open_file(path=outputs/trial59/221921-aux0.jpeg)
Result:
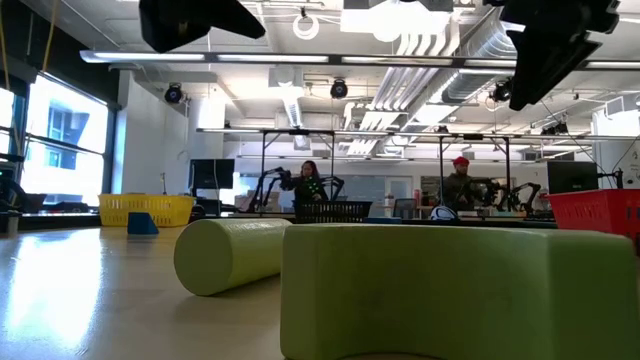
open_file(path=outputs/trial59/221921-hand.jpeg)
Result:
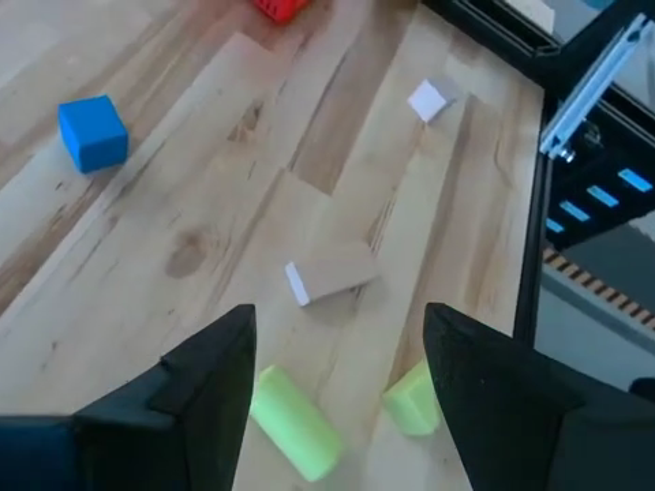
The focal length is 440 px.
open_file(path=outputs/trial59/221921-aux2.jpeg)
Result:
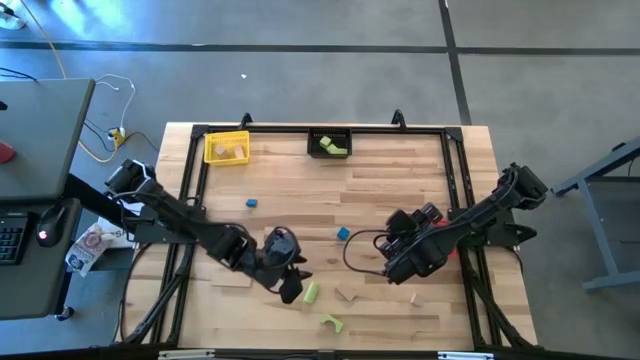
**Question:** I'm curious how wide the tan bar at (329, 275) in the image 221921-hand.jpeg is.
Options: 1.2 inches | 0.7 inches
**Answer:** 1.2 inches

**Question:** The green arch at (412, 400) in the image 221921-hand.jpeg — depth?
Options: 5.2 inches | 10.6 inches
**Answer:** 10.6 inches

